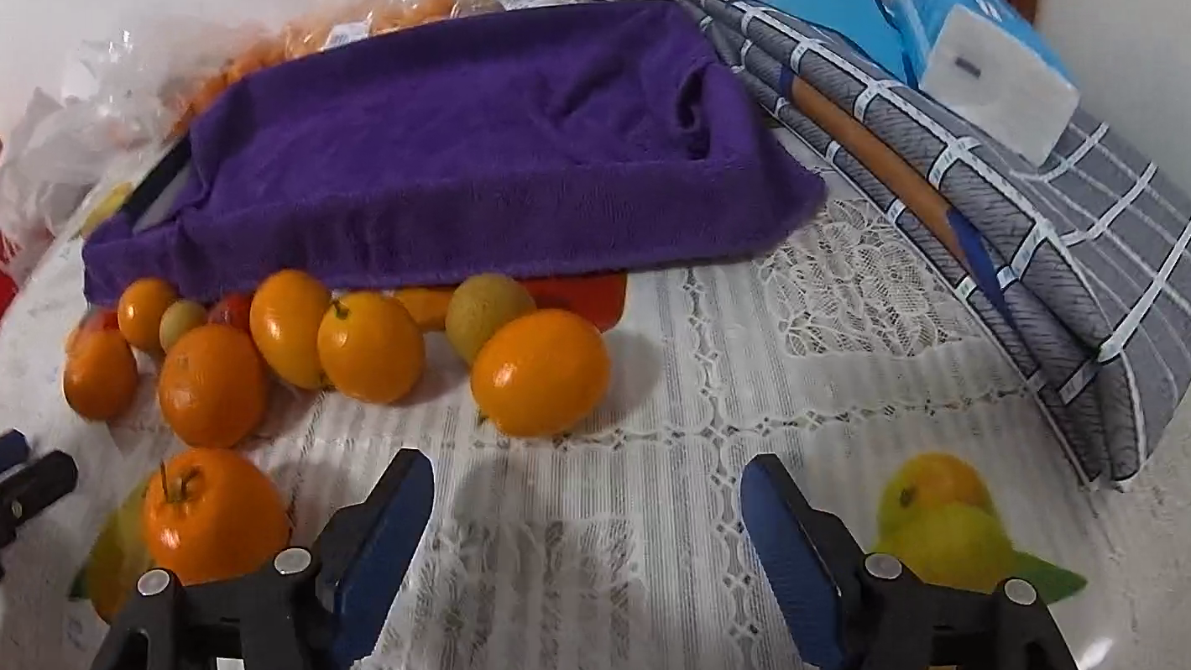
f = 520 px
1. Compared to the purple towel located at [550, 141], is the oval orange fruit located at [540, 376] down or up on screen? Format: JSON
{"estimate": "down"}
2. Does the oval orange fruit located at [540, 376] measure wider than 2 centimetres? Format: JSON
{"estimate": true}
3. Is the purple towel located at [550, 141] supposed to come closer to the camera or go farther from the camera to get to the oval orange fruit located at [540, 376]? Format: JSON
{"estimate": "closer"}
